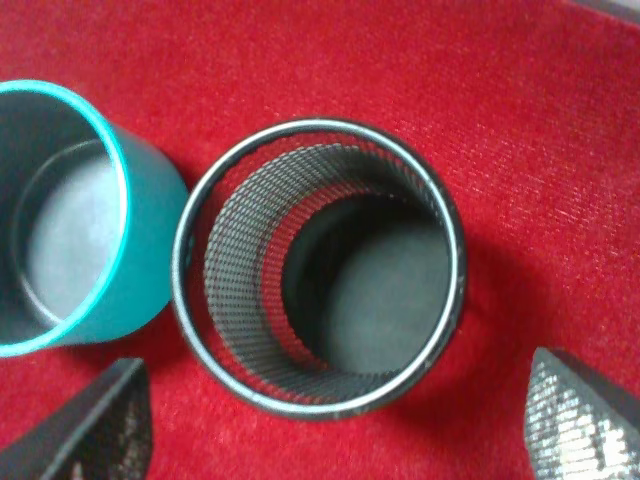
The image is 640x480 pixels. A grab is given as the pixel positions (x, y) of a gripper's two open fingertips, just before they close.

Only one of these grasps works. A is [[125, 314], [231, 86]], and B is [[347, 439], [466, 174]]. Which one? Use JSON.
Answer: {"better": "B", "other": "misses"}

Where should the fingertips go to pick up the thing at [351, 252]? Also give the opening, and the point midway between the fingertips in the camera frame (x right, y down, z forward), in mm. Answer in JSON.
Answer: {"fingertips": [[328, 433], [468, 181]], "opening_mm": 90, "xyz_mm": [24, 21, 191]}

